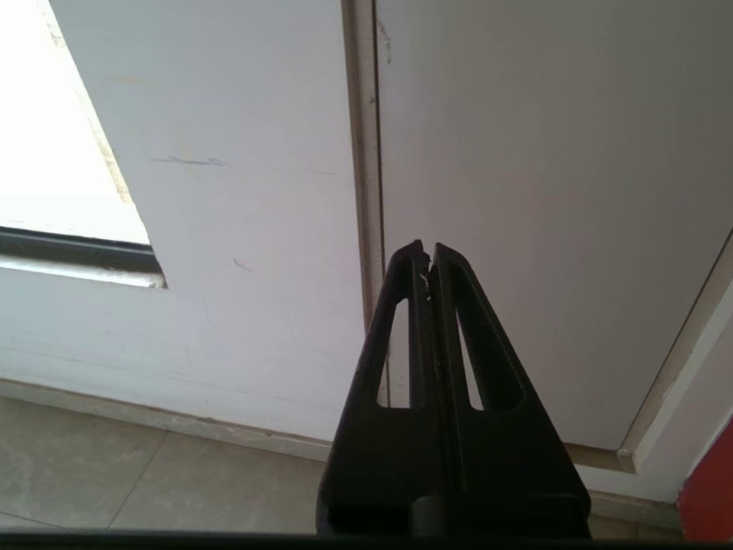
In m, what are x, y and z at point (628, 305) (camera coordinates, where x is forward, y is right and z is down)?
(0.804, 0.428, 0.049)

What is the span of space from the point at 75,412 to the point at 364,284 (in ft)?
3.534

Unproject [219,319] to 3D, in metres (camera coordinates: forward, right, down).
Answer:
(1.047, -0.302, 0.092)

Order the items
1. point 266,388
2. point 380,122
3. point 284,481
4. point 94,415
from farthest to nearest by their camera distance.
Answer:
point 94,415
point 284,481
point 266,388
point 380,122

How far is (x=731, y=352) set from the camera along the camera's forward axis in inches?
30.14

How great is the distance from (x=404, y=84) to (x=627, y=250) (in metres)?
0.412

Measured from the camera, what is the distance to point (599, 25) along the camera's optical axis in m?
0.572

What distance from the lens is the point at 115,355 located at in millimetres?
1242

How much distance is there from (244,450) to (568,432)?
81.2 cm

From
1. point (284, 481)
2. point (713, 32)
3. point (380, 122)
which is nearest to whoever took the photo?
point (713, 32)

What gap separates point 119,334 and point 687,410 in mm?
1189

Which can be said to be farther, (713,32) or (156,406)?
(156,406)

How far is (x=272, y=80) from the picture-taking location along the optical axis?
2.265 ft

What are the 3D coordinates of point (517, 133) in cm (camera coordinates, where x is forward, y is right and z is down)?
(67.6, 20.5, -19.2)

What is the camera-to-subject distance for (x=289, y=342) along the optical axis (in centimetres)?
103.8

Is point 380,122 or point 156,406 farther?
point 156,406

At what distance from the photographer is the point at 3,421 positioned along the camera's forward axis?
1453mm

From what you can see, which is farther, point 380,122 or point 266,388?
point 266,388

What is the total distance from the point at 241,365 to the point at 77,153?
0.530m

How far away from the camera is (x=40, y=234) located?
1123mm

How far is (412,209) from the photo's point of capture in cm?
79.6

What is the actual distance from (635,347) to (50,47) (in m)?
1.082

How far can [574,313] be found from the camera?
0.843 meters
